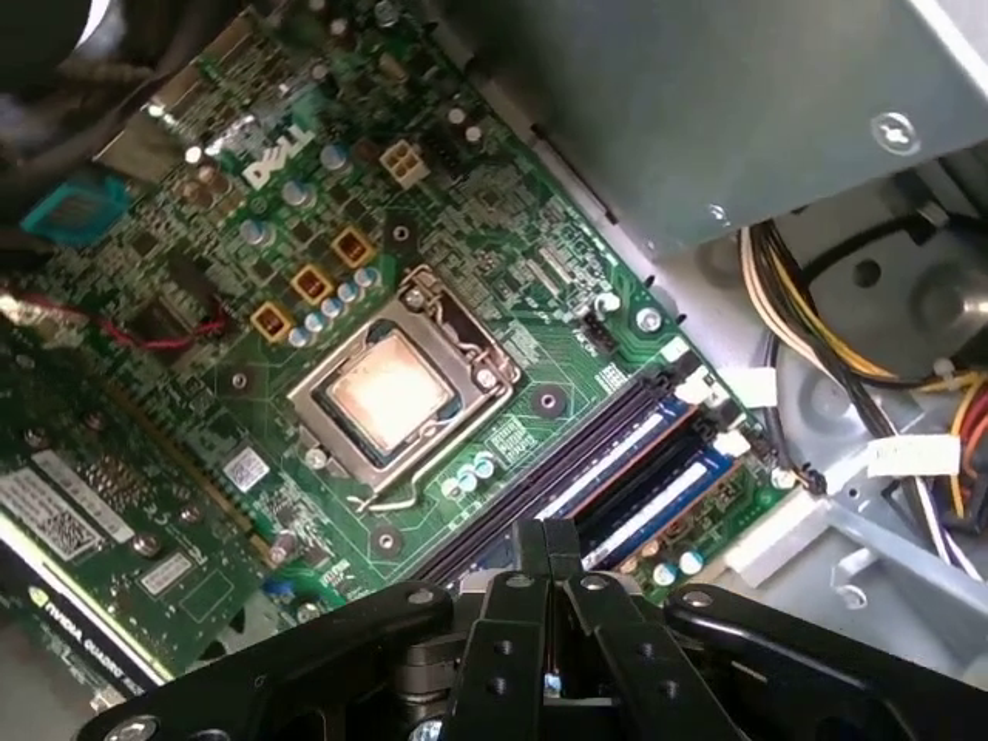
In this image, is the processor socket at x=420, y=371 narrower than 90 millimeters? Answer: Yes
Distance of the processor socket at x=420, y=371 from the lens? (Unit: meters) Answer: 0.203 meters
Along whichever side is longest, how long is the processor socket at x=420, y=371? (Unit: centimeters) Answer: 6.7 centimeters
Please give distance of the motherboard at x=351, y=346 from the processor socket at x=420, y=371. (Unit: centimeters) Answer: 2.5 centimeters
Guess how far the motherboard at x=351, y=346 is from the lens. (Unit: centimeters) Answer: 20.3 centimeters
